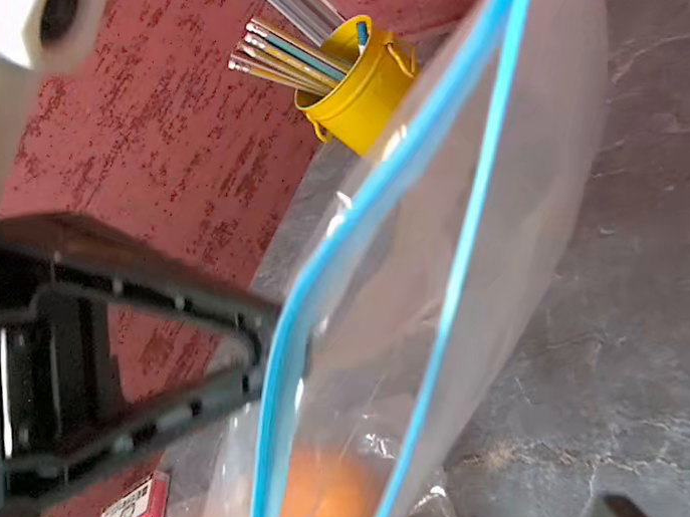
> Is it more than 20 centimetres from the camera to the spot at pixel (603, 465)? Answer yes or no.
Yes
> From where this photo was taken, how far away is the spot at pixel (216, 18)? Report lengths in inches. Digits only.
30.0
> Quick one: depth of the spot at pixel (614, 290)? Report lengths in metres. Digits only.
0.400
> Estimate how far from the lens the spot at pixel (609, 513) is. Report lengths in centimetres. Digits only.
9.7
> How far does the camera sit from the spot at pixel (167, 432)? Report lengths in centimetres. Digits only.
17.3
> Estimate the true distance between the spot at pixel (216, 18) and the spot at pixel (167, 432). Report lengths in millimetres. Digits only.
672
